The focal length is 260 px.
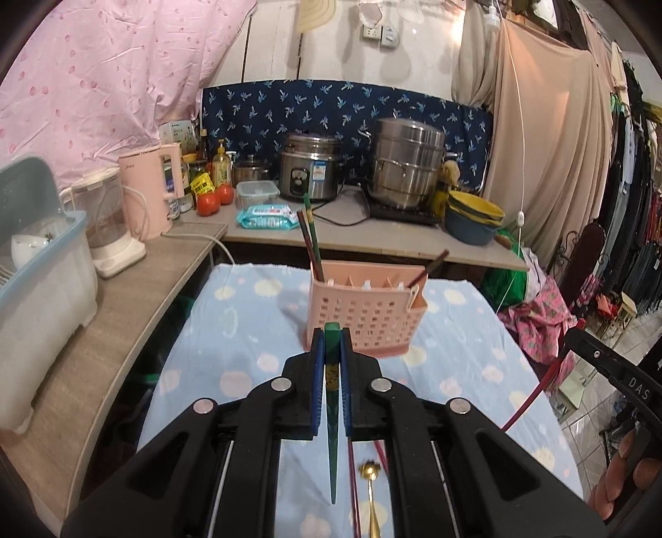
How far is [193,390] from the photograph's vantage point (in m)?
0.302

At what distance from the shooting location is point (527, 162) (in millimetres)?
911

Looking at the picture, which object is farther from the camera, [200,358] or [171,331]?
[171,331]

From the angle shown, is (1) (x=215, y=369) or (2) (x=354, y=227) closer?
(1) (x=215, y=369)

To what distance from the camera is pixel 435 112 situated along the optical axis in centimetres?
98.9

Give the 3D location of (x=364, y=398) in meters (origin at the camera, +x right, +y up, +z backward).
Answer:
(0.010, -0.040, -0.071)

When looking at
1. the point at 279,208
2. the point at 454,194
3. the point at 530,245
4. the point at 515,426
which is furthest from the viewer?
the point at 530,245

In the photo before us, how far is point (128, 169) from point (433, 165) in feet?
3.147

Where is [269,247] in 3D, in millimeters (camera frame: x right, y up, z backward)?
(-192, 66, -772)

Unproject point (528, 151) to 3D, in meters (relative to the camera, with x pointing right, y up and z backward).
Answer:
(0.980, 0.580, -0.879)

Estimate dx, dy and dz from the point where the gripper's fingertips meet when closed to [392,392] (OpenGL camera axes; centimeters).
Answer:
(1.9, -0.3, 6.2)

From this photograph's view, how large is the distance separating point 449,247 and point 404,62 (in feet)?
3.248

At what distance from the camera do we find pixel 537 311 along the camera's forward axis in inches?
33.32

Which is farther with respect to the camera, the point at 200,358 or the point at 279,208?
the point at 279,208

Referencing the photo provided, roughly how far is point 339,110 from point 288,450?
121.2 centimetres

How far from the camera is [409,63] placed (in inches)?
37.19

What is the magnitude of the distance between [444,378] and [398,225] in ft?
2.038

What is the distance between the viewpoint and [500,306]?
0.940 metres

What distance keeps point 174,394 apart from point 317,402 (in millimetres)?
346

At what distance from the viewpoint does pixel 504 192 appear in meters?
1.031

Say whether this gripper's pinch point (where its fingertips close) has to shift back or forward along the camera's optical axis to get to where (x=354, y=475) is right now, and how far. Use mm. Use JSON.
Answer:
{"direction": "forward", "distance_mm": 107}

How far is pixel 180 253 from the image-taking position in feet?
1.747

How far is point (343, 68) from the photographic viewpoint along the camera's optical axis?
97.5cm

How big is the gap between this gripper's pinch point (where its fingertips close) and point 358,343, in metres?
0.278

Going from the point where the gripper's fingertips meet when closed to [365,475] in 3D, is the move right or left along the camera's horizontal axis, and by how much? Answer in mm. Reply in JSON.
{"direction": "right", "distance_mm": 43}

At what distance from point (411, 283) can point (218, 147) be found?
999 mm

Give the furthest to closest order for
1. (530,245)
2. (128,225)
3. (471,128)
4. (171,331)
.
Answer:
(530,245)
(471,128)
(128,225)
(171,331)
